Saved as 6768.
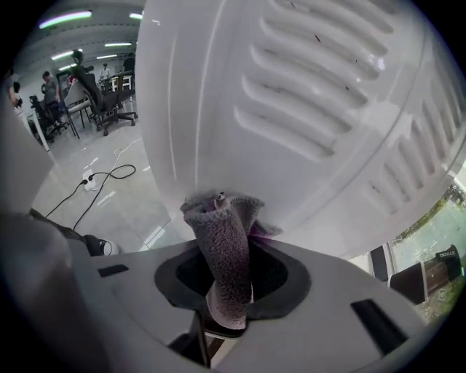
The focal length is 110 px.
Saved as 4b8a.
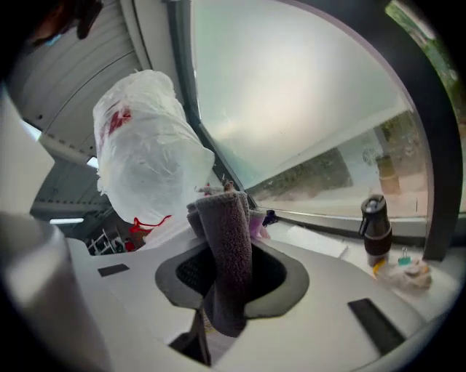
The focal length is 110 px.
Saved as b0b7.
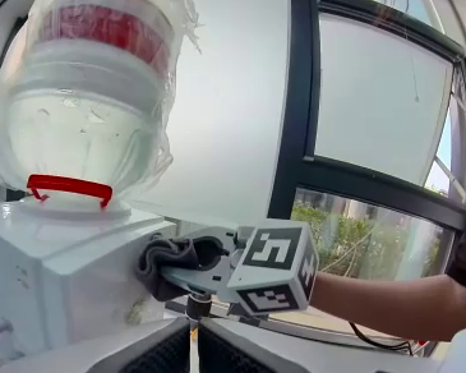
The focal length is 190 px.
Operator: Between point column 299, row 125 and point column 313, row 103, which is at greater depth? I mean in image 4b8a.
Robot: point column 299, row 125
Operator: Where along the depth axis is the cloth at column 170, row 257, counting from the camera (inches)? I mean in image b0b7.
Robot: 8
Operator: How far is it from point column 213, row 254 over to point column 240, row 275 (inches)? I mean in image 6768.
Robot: 1
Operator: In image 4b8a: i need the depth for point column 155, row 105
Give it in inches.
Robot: 7
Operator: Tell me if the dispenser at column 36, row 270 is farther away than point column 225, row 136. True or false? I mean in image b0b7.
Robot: False
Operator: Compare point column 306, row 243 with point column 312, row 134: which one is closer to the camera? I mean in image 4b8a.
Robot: point column 312, row 134
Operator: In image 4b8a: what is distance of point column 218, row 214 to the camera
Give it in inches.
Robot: 3
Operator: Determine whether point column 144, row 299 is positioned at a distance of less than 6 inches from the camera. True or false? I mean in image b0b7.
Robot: False
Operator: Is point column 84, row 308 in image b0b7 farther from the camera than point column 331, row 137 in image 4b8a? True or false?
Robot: False
